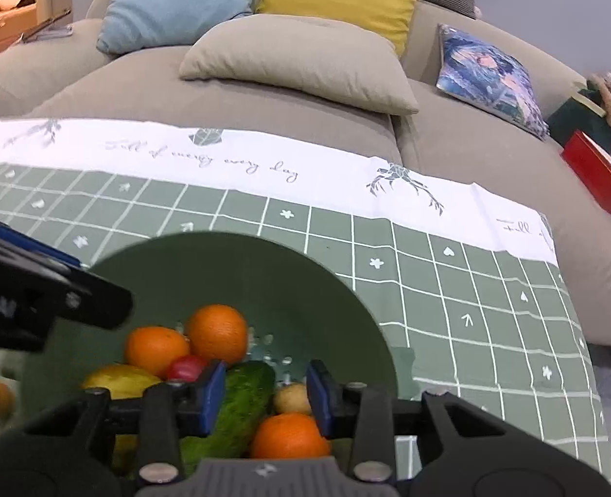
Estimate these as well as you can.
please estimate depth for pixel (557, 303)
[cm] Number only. 36.9
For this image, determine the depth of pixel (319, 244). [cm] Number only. 36.2
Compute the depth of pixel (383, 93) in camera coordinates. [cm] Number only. 59.8
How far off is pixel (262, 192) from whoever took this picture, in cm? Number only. 40.8
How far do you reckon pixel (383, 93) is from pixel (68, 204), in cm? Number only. 52.5
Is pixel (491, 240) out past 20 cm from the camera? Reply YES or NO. YES
